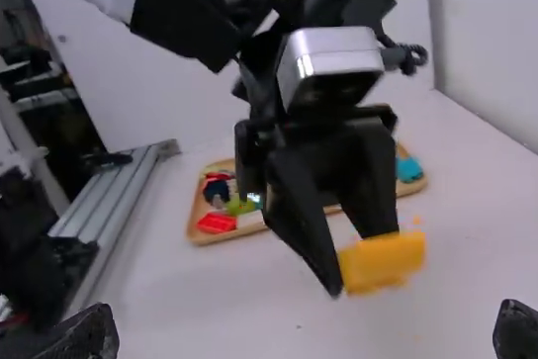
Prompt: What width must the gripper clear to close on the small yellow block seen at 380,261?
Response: 0.9 inches or so.

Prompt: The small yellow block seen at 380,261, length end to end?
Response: It comes to about 1.5 inches.

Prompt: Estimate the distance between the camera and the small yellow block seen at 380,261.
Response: About 6.5 inches.

